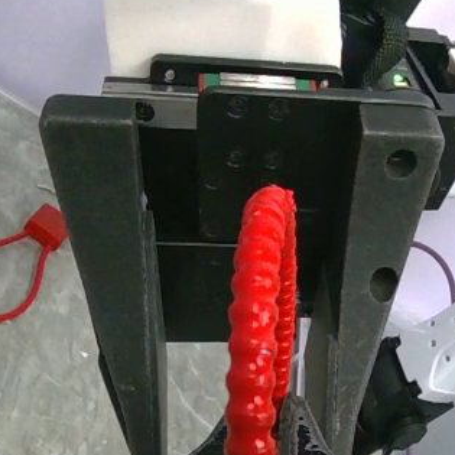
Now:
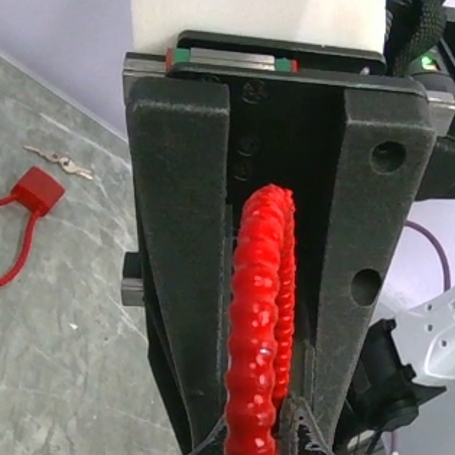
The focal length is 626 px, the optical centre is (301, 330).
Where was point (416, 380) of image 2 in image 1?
[422, 396]
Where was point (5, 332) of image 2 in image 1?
[17, 362]
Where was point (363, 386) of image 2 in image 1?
[370, 403]
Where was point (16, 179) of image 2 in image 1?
[29, 216]
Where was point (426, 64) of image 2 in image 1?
[398, 80]
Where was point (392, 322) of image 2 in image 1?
[396, 340]
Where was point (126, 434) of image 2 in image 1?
out of view
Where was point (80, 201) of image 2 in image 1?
hidden
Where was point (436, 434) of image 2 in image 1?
out of view
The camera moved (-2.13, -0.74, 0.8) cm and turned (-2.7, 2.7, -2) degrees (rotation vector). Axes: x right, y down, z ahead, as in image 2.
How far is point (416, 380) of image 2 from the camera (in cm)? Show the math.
Match in image 1: (422, 396)
Lens distortion: small
Corrected for the turn = (422, 396) rotated by (2.7, -2.7, 2) degrees = (389, 370)
Disparity in x = 389 - 416 = -27 px
Pixels from centre = 389 - 301 = 88 px
Depth = (focal length * move right - pixels from centre * move ahead) / disparity = (626 * (-2.13) - 88 * 0.8) / (-27) = (-1333.38 - 70.4) / (-27) = -1403.78 / (-27) = 52.0 cm
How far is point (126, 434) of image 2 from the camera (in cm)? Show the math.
Match in image 1: out of view, so can't triangulate
Depth: about 48.6 cm
